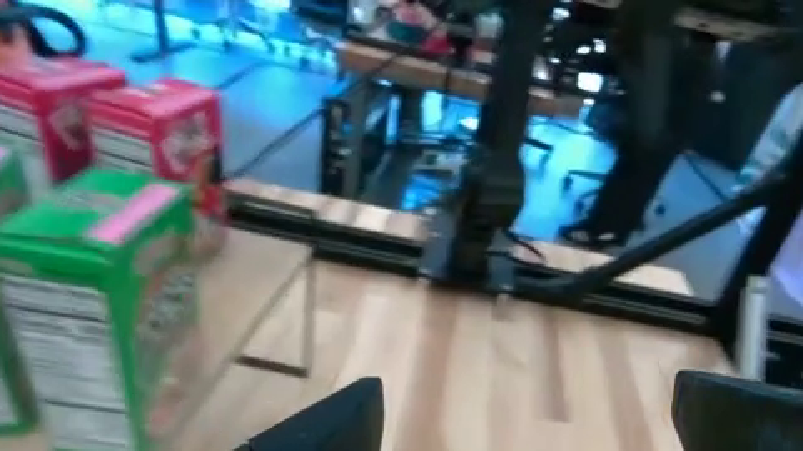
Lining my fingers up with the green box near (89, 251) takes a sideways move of 6.0 inches left.
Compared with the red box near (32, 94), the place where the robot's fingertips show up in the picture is lower.
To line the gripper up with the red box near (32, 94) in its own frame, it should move 10.4 inches left and 2.6 inches up.
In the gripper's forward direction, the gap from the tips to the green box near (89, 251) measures 3.7 inches.
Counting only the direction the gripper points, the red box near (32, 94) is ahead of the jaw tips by 9.0 inches.
